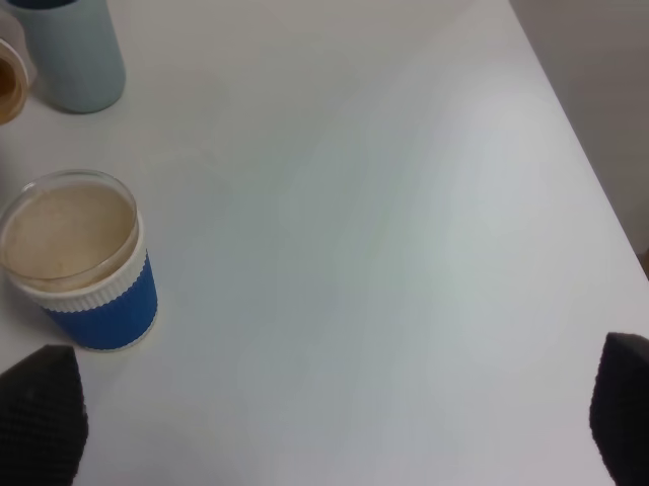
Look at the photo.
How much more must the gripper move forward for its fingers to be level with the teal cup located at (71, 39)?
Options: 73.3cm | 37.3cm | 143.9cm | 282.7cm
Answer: 37.3cm
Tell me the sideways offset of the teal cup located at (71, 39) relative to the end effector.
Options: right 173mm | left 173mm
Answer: left 173mm
